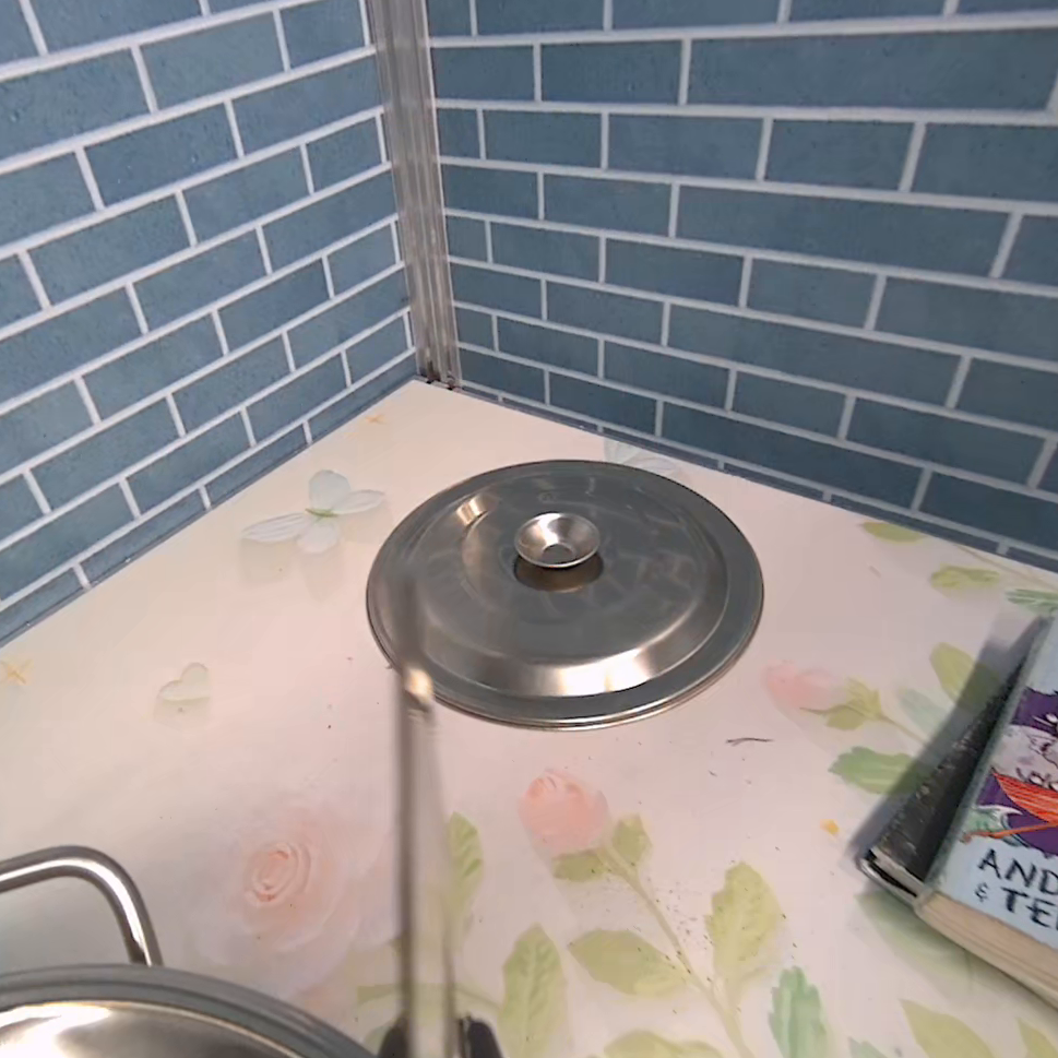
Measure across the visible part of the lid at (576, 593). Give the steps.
Real size: about 25.6 cm
Edges: (368, 593), (761, 593)
Size in the image = 761 - 368 = 393 px
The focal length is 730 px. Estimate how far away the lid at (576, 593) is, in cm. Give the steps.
Depth = focal length * real size / size in the image = 730 * 25.6 / 393 = 47.6 cm
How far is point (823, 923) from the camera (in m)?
0.32
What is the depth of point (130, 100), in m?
0.49
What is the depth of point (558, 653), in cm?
43.3
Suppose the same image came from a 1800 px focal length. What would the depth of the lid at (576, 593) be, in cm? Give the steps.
Depth = focal length * real size / size in the image = 1800 * 25.6 / 393 = 117.3 cm
